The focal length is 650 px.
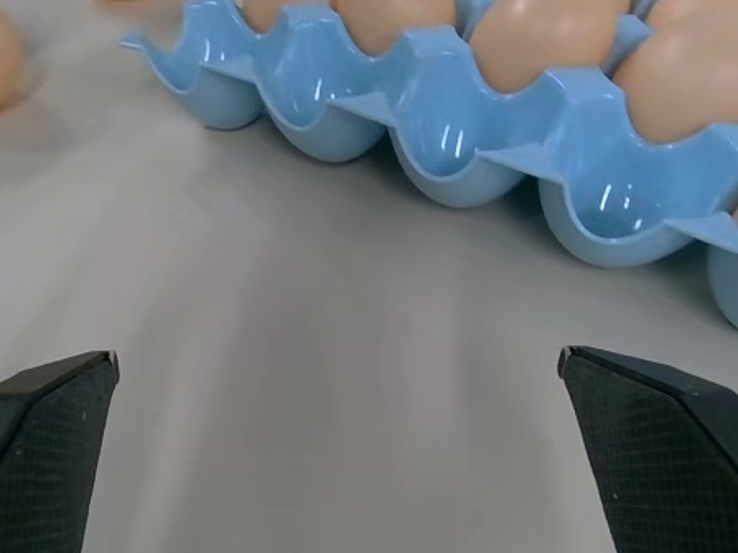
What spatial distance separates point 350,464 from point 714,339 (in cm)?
11.3

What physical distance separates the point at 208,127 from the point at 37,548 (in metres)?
0.197

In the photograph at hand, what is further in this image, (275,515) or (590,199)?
(590,199)

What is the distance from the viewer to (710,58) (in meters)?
0.195

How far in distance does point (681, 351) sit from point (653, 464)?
0.384ft

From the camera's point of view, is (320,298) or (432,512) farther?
(320,298)

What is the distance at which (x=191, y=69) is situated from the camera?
0.218m

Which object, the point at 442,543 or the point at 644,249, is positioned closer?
the point at 442,543

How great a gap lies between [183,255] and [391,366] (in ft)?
0.234

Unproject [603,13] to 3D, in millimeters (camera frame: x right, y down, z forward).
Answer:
(70, -79, 207)

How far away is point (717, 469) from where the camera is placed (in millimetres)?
69

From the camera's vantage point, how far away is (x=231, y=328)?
0.173m

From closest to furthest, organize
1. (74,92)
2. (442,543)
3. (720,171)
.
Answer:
1. (442,543)
2. (720,171)
3. (74,92)

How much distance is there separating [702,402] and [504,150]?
5.02 inches

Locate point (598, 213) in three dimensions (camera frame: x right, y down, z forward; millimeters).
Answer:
(68, -19, 200)

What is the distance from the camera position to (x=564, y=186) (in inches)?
7.44

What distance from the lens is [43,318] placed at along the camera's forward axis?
0.544ft

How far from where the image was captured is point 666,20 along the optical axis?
221 millimetres

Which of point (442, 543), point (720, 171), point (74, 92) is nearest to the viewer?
point (442, 543)

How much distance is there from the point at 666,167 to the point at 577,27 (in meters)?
0.050

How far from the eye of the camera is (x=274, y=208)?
215mm

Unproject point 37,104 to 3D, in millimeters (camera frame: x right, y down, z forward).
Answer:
(-132, -69, 249)

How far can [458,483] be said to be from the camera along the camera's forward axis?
14.3cm
